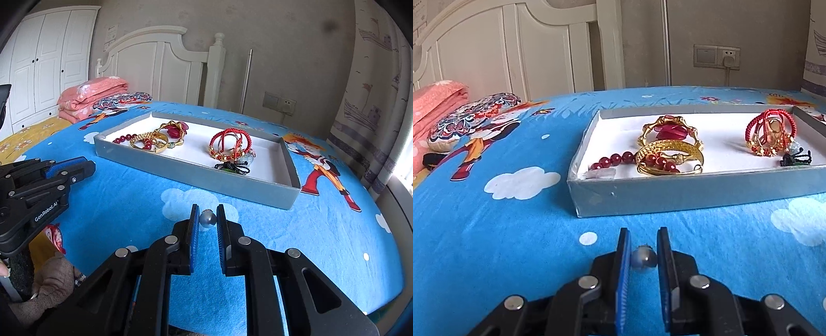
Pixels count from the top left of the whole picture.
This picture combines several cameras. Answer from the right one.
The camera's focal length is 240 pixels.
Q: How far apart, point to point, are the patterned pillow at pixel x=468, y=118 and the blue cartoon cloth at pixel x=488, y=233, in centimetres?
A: 61.7
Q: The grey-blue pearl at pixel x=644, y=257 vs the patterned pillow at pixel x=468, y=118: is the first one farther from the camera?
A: no
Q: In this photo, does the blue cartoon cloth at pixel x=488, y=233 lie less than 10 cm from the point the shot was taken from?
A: no
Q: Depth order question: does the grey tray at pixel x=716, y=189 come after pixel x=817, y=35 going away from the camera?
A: no
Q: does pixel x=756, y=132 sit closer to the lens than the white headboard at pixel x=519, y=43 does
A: yes
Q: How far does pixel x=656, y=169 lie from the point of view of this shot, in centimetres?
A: 21.7
